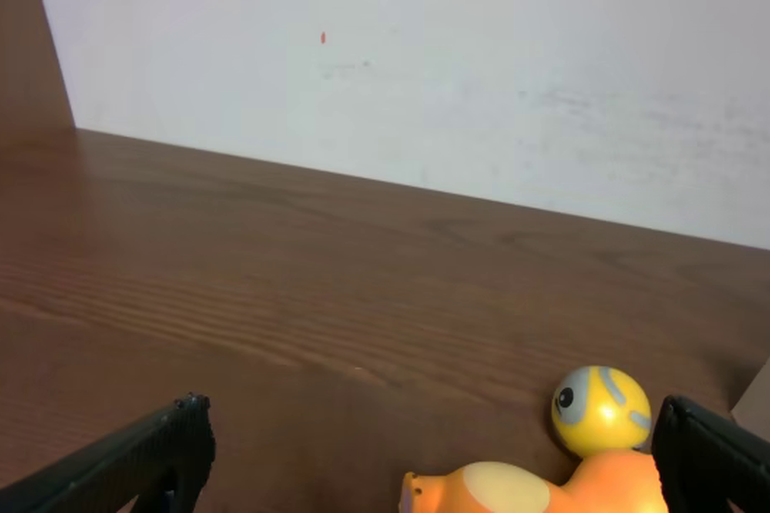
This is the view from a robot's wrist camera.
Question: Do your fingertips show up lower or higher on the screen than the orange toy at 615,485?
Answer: higher

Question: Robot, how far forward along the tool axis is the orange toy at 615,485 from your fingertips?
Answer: 75 mm

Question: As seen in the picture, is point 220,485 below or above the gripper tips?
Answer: below

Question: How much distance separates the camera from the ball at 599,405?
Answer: 264 mm

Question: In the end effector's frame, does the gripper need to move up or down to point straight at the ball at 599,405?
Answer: down

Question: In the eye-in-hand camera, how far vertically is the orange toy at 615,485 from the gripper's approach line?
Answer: 116 mm down

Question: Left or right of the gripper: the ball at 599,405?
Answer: right

